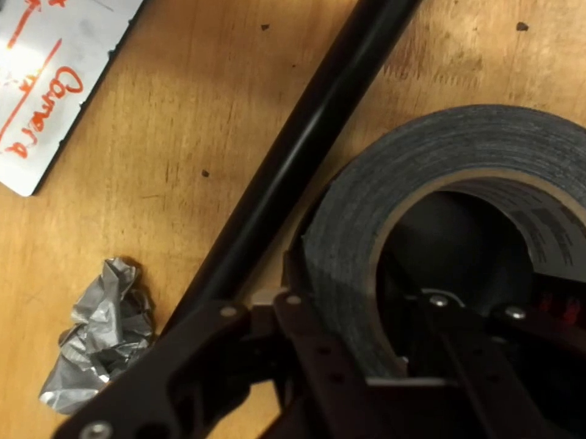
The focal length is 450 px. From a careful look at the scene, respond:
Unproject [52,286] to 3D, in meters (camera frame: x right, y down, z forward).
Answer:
(-0.159, 0.044, 0.285)

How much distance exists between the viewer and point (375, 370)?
0.14 m

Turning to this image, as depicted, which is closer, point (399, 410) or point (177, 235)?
point (399, 410)

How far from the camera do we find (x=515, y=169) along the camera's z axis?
15.0cm

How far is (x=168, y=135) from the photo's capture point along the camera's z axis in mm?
270

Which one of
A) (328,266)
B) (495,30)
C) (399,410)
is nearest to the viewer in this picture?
(399,410)

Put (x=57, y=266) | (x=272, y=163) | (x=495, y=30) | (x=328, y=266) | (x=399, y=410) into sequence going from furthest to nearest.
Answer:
1. (x=57, y=266)
2. (x=495, y=30)
3. (x=272, y=163)
4. (x=328, y=266)
5. (x=399, y=410)

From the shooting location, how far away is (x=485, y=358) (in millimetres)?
98

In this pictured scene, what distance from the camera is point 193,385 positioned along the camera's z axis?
0.10m

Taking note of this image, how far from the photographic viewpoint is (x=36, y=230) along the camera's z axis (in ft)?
0.92

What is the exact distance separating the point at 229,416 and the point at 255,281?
0.10 metres

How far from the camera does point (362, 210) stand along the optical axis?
150 mm

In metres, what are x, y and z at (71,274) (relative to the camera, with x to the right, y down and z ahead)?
(-0.145, 0.036, 0.283)

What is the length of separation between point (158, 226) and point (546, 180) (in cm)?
21.0

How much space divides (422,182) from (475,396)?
3.10 inches

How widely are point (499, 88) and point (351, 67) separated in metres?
0.10

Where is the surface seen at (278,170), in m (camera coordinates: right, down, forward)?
(-0.008, -0.026, 0.235)

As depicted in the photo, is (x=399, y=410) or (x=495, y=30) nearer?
(x=399, y=410)

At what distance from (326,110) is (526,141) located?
10.2 centimetres

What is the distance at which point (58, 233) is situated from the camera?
0.917 feet

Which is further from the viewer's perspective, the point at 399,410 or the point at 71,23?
the point at 71,23

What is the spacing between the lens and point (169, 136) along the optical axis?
270 mm

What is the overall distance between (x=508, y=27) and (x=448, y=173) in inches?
6.33
